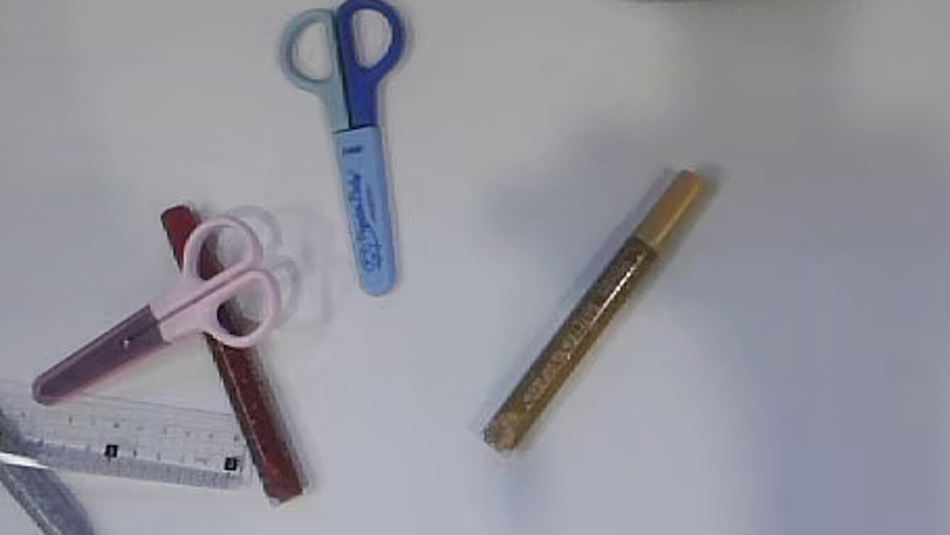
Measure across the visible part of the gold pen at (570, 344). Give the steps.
Physical size ≈ 13.0 cm
Edges: (492, 447), (698, 178)
Size in the image = √((698 − 492)² + (447 − 178)²) = 339 px
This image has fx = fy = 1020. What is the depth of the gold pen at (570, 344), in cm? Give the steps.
Depth = focal length × physical size ÷ size in the image = 1020 × 13.0 ÷ 339 = 39.1 cm
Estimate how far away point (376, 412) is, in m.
0.42
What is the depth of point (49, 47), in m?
0.46
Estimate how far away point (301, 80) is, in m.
0.43
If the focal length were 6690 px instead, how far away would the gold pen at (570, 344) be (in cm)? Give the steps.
Depth = focal length × physical size ÷ size in the image = 6690 × 13.0 ÷ 339 = 256.5 cm
